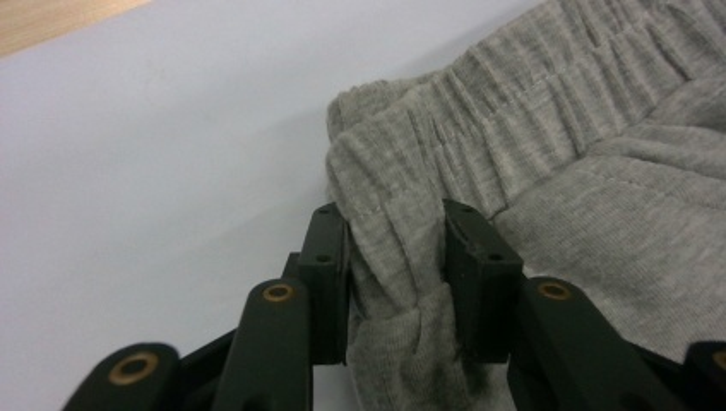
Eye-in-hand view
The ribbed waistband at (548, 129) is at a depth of 4in.
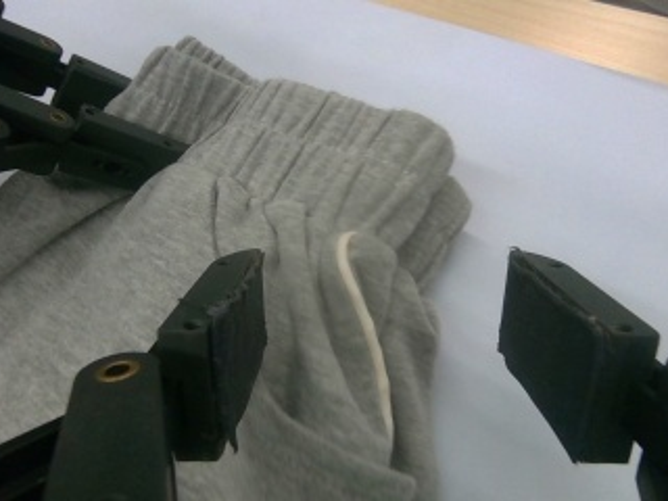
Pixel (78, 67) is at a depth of 6in.
